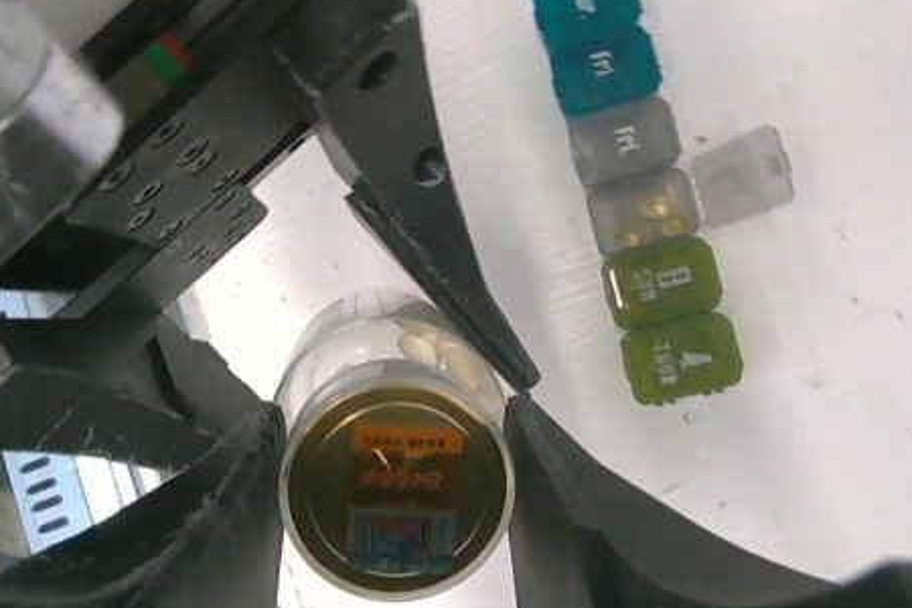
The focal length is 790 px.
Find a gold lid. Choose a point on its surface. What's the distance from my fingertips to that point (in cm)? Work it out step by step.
Where the fingertips would meet: at (398, 413), depth: about 14.9 cm
Gold lid: at (396, 481), depth: about 13.0 cm
Ahead = object depth - fingertip depth = 13.0 - 14.9 = -1.9 cm
Right of the fingertips: about 0.0 cm
Down from the fingertips: about 0.9 cm
Distance = sqrt(ahead^2 + right^2 + down^2) = sqrt((-1.9)^2 + 0.0^2 + 0.9^2) = 2.1 cm
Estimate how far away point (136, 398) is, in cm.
13.8
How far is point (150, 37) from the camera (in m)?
0.11
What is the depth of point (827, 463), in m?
0.30
